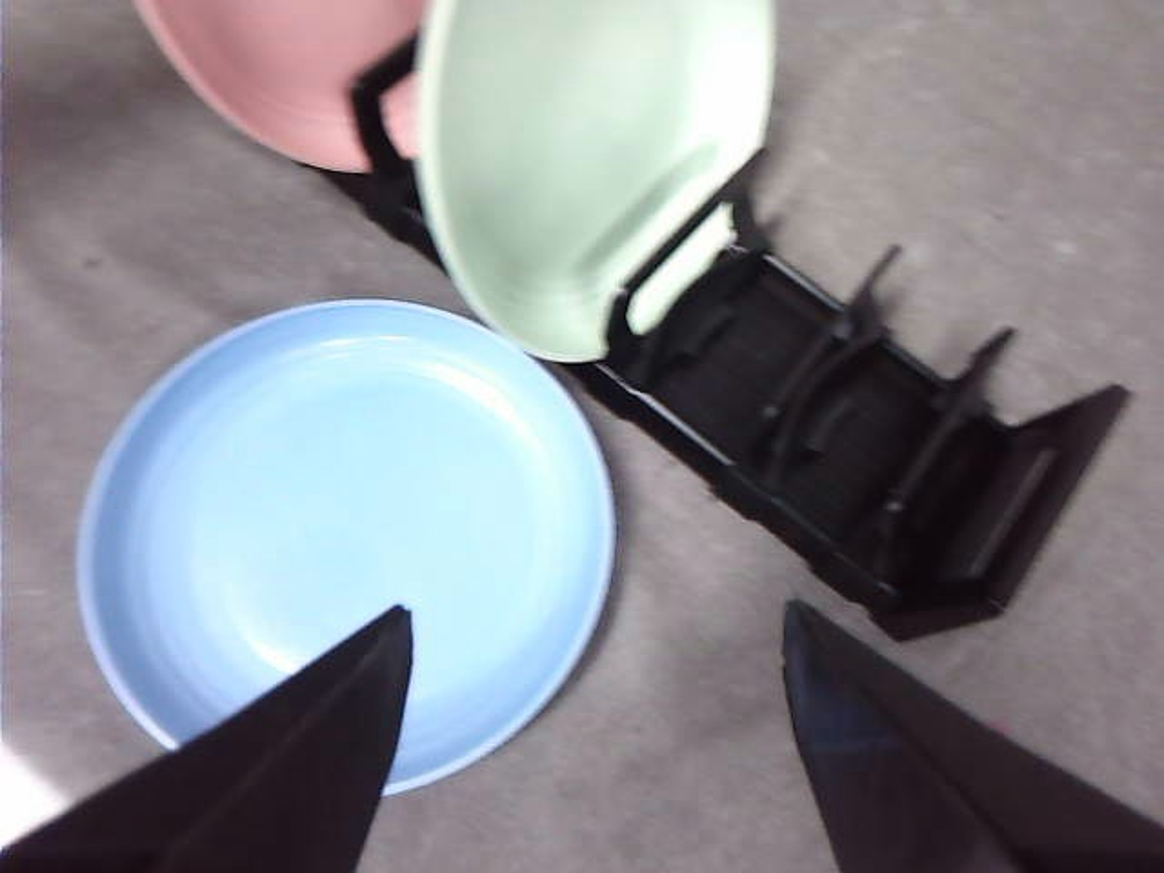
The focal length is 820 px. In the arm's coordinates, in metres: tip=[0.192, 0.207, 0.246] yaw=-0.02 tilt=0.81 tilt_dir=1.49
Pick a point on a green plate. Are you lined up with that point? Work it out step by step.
Green plate: at (582, 153)
Where the gripper would land, going straight down: (551, 747)
Gap right in the image: about 0.002 m
Gap up in the image: about 0.234 m
Image right, in the arm's axes = (cos(yaw), sin(yaw)) = (cos(-0.02), sin(-0.02)) = (1.000, -0.020)
Image up, in the arm's axes = (-sin(yaw), cos(yaw)) = (0.020, 1.000)
Move = gap right * image right + gap up * image up = 0.002 * (1.000, -0.020) + 0.234 * (0.020, 1.000) = (0.007, 0.234) m
Goal = tip + move = (0.192, 0.207) + (0.007, 0.234) = (0.199, 0.441) m
Length of the move = sqrt(0.007^2 + 0.234^2) = 0.234 m
Lined up (within 0.02 m)? 0.234 >= 0.02, so no
